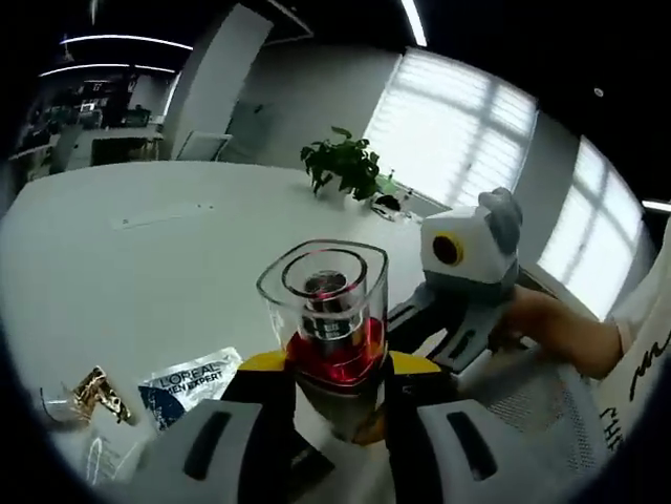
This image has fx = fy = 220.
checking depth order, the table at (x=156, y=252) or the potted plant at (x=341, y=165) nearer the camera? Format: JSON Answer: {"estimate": "table"}
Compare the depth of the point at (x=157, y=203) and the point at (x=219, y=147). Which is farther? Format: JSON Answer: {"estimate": "point at (x=219, y=147)"}
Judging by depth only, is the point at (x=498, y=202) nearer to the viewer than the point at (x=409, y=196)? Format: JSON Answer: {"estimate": true}
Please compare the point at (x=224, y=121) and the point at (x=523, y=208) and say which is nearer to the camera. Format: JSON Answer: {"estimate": "point at (x=523, y=208)"}
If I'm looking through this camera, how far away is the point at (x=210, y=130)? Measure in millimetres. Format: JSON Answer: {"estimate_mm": 2101}
